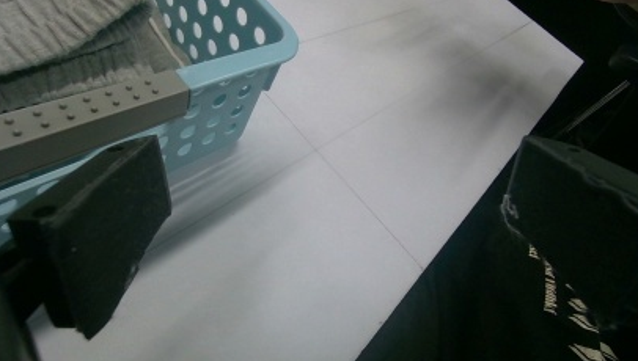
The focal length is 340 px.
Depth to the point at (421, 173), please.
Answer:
26.9 cm
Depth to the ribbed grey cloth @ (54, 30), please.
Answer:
14.9 cm
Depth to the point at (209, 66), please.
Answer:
12.7 cm
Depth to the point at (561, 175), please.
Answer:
7.0 cm
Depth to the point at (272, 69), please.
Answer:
16.8 cm
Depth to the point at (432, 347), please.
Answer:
24.7 cm
